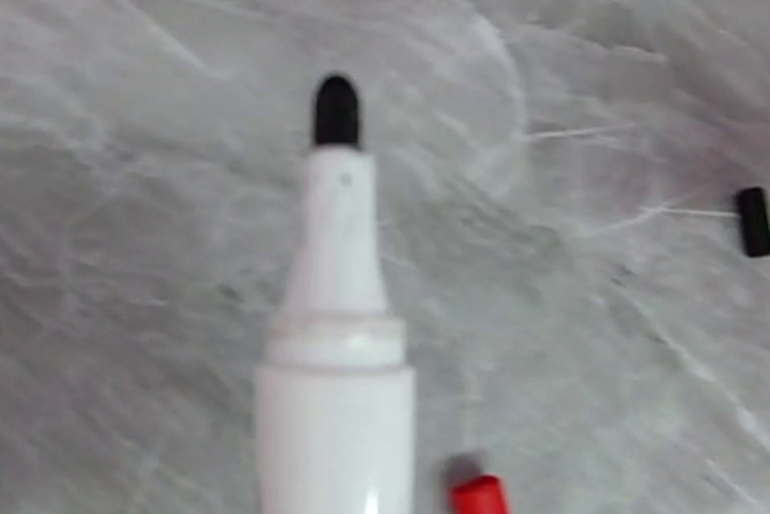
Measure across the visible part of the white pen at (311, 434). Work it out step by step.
Real size ≈ 1.4 cm
Edge pixels: (255, 434), (414, 434)
Size in pixels = 414 - 255 = 159 px
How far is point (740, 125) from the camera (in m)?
0.284
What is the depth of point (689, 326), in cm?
25.1
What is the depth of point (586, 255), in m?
0.236
